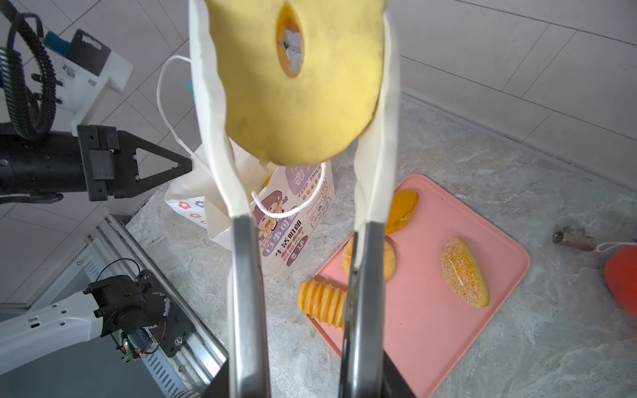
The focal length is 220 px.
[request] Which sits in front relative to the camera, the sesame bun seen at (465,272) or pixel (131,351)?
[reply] sesame bun seen at (465,272)
